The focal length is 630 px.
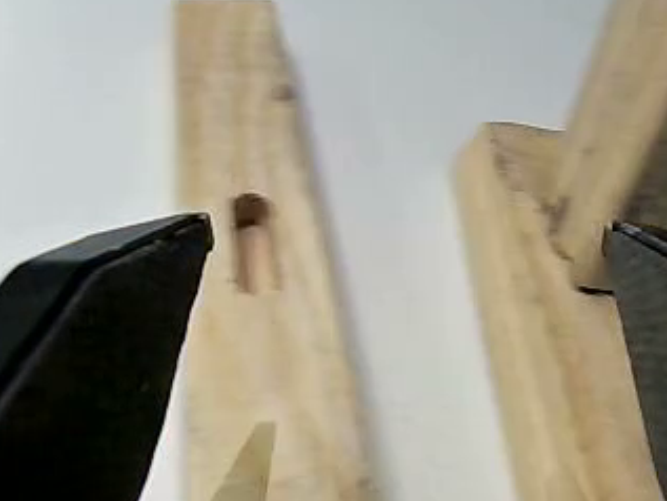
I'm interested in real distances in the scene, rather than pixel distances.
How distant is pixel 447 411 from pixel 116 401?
10.7cm

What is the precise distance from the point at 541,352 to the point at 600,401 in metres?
0.018

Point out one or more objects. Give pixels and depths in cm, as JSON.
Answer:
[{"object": "leg", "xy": [255, 365], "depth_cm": 14.1}]

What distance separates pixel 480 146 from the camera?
0.199 m

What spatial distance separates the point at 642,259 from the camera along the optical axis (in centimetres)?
8.2

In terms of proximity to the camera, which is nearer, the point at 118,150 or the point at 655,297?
the point at 655,297

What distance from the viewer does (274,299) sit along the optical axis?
0.151 m

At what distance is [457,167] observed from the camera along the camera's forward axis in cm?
21.5

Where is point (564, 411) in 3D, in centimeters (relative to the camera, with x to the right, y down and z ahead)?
(5.5, 3.8, 14.7)

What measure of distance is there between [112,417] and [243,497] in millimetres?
57

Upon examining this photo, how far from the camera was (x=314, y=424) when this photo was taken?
13.6 cm

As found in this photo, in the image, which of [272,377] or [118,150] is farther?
[118,150]

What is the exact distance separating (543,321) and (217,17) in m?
0.140

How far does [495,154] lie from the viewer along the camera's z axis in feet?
0.630

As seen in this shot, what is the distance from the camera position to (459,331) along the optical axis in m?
0.181

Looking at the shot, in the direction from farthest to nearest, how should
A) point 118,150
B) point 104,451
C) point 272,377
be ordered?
point 118,150, point 272,377, point 104,451

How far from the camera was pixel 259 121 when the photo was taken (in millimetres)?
184

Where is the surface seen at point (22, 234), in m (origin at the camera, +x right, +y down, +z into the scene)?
(-0.078, -0.005, 0.177)
